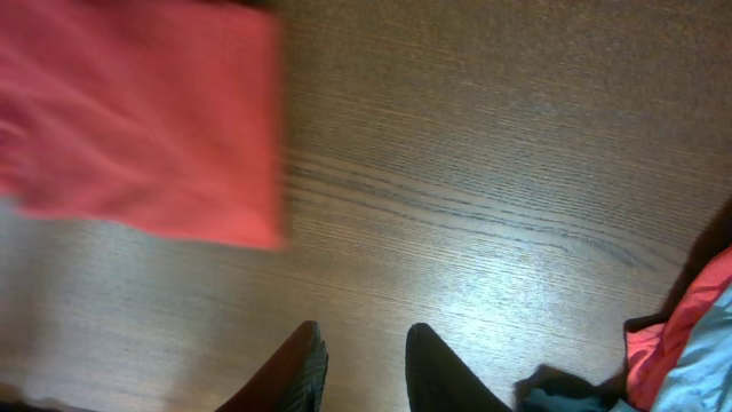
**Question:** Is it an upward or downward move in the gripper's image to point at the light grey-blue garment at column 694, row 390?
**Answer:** down

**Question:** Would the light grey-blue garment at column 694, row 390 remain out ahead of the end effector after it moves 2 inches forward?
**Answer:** yes

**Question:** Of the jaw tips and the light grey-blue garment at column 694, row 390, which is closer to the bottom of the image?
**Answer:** the light grey-blue garment at column 694, row 390

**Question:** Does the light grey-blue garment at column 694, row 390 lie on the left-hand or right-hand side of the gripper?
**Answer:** right

